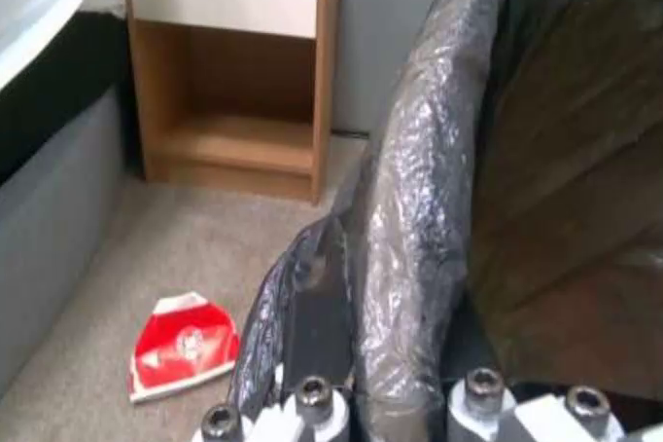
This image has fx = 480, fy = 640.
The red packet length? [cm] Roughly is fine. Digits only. 15
